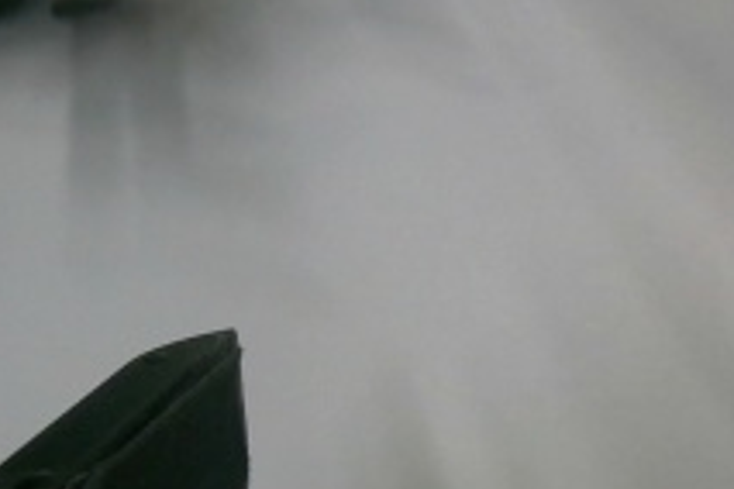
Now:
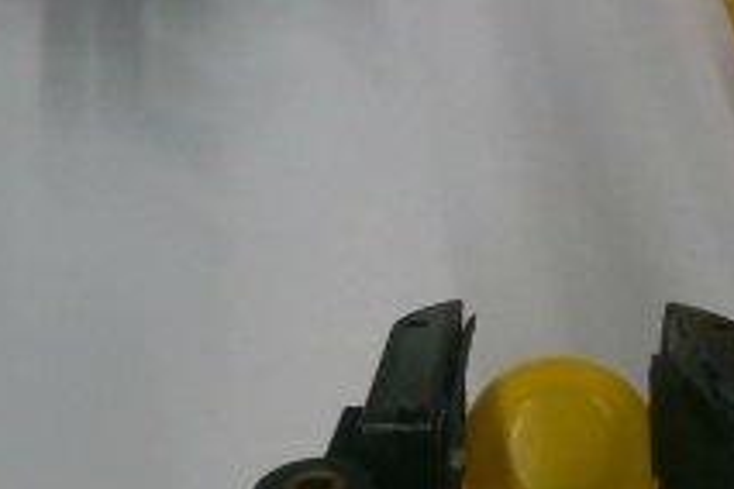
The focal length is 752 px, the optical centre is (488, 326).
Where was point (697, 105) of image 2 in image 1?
out of view
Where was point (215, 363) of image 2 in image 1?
[328, 447]
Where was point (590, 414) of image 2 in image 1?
moved
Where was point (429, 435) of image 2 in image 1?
on the gripper
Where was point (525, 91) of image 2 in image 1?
[654, 73]
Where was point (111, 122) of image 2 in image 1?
[153, 190]
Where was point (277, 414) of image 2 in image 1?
out of view
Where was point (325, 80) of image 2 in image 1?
[410, 105]
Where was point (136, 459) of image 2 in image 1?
out of view
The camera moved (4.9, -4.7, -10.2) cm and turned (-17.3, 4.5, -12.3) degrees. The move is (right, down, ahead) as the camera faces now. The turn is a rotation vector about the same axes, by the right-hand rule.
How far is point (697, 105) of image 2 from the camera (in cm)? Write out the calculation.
Same point in image 1: out of view, so can't triangulate
Depth ≈ 35.1 cm
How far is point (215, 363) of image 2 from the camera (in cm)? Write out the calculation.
Same point in image 1: (328, 447)
Lens distortion: small
With the camera's turn undone = (328, 447) rotated by (17.3, -4.5, 12.3) degrees = (266, 175)
Parallax in y = 175 − 363 = -188 px
Pixels from centre = 175 − 326 = -151 px
Depth = (focal length × move down − pixels from centre × move ahead) ÷ parallax = (752 × (-4.7) − (-151) × (-10.2)) ÷ (-188) = (-3534.4 − 1540.2) ÷ (-188) = -5074.6 ÷ (-188) = 27.0 cm
